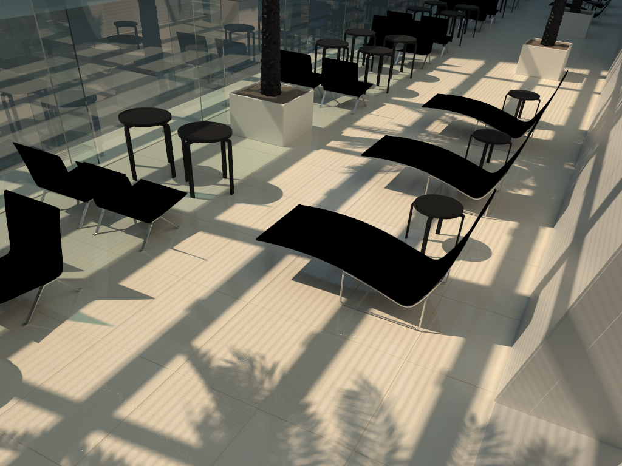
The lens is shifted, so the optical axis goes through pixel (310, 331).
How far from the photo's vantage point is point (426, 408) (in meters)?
4.26

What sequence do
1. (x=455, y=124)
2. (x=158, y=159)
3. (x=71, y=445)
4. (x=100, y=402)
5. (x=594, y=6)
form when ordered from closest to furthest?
(x=71, y=445) → (x=100, y=402) → (x=158, y=159) → (x=455, y=124) → (x=594, y=6)

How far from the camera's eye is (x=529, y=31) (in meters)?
17.2

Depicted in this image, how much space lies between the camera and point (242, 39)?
30.7ft

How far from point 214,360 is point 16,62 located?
431cm

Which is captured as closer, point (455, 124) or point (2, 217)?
point (2, 217)

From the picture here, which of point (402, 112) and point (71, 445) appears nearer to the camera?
point (71, 445)

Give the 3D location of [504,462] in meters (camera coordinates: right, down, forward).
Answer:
(1.42, 0.96, 3.88)

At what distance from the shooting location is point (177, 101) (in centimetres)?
841

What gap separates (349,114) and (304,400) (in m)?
7.27

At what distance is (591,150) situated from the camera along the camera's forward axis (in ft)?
24.4

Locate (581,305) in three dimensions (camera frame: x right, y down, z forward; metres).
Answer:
(1.82, -0.17, 3.55)

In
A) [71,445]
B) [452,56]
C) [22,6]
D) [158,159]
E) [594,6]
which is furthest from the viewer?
[594,6]

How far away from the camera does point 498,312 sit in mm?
5306

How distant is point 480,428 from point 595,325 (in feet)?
3.73

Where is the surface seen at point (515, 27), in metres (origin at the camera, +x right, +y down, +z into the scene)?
(6.84, -10.19, 17.71)

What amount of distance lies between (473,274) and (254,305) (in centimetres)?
245

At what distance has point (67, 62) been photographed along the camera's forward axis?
6090mm

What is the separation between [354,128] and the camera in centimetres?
925

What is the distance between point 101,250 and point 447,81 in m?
9.51

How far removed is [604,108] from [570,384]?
289 inches

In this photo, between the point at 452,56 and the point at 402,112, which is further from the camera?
the point at 452,56

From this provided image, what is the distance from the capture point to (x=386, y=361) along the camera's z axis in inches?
184
